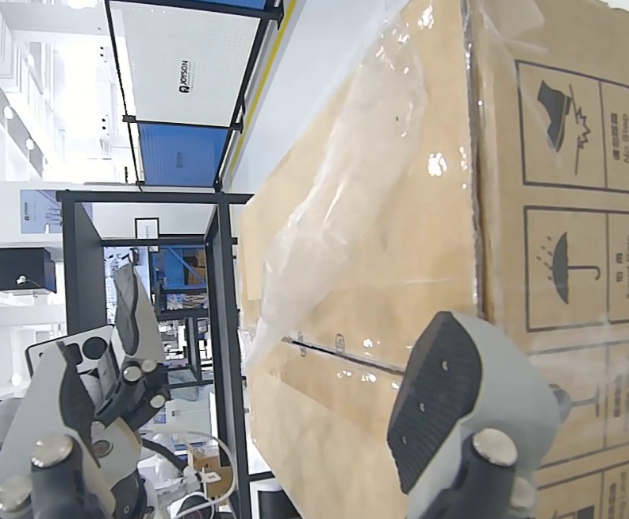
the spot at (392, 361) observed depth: 15.3 cm
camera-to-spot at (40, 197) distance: 306.7 cm
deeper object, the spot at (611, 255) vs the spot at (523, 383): The spot at (611, 255)
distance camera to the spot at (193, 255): 317.8 cm
